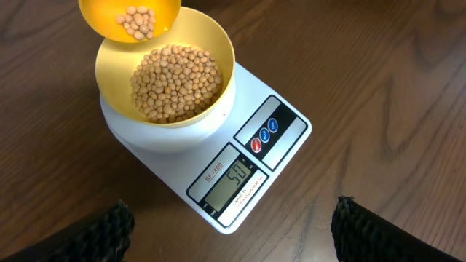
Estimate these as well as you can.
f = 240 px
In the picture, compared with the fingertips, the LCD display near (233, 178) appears higher.
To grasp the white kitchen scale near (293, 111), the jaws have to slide right.
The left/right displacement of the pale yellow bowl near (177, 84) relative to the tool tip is 5.6 cm to the left.
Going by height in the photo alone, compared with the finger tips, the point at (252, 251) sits lower.
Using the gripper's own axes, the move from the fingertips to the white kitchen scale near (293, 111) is 6.5 cm to the right, 2.5 cm down and 17.7 cm forward.
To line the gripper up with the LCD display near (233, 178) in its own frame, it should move 0.1 cm to the left and 7.6 cm down.
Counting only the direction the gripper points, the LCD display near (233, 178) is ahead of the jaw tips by 12.4 cm.
